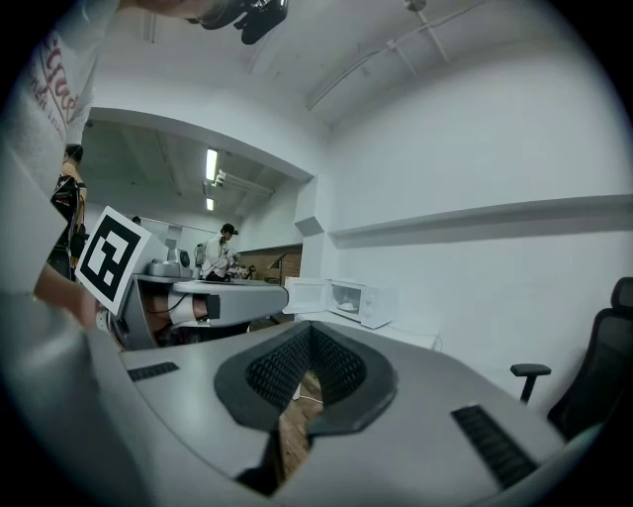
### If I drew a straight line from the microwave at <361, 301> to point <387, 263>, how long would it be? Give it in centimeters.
46.3 centimeters

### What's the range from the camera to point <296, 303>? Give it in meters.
0.999 meters

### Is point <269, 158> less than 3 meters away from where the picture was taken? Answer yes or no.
Yes

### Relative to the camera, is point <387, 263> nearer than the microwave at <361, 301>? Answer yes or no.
No

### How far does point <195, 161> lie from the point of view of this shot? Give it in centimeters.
296.2 centimeters

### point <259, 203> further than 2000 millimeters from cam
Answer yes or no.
Yes

